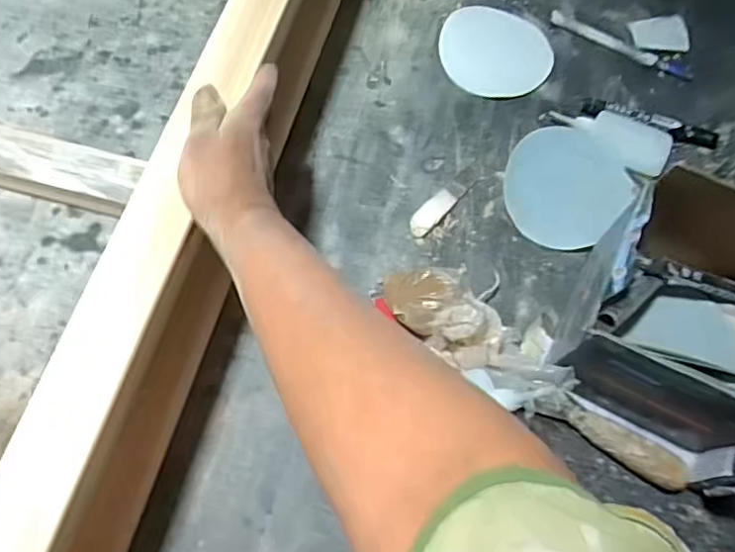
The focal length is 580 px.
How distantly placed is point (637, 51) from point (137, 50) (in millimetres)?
526

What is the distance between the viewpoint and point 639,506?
1.475 ft

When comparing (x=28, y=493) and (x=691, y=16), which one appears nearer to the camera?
(x=28, y=493)

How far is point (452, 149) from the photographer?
57.1 cm

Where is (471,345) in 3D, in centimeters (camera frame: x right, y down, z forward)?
(8.1, 5.4, 45.7)

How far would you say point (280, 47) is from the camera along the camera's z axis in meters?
0.56

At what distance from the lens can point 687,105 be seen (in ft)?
1.93

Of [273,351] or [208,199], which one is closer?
[273,351]

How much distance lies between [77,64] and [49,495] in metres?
0.46

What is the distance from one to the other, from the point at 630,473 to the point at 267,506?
0.912 ft

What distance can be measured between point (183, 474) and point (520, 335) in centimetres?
28.7

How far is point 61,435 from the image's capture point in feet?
1.05

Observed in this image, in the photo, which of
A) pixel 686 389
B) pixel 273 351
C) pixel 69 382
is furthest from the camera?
pixel 686 389

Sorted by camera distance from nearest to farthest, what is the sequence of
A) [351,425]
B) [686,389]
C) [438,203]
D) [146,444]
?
[351,425], [686,389], [146,444], [438,203]

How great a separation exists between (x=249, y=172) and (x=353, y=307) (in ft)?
0.44

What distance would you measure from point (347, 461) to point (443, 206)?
335mm

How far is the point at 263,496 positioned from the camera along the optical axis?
1.432 feet

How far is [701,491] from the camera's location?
1.428 ft

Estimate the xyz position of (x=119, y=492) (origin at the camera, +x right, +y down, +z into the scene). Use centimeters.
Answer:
(-17.7, 15.4, 41.3)

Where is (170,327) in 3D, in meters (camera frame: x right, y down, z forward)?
(-0.154, 0.041, 0.453)

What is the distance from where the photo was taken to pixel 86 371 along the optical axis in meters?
0.34

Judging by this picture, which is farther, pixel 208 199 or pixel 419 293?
pixel 419 293

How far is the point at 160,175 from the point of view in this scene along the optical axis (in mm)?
386
